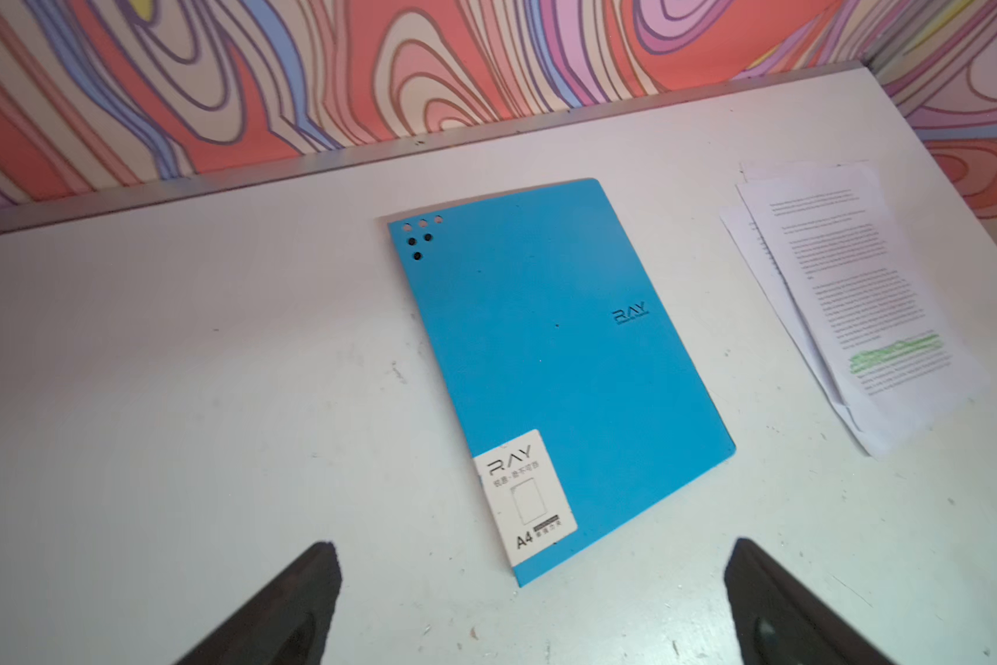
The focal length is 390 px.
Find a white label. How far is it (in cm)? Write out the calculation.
Pixel: (524, 493)
Edges: (492, 510), (560, 483)
Span in the image = √((560 - 492)² + (510 - 483)²) = 73 px
Real span ≈ 5.7 cm
Distance from the camera = focal length × real span / span in the image = 390 × 5.7 / 73 = 30.5 cm
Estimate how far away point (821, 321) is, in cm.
44.3
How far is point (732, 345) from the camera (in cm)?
41.2
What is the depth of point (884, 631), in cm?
35.2
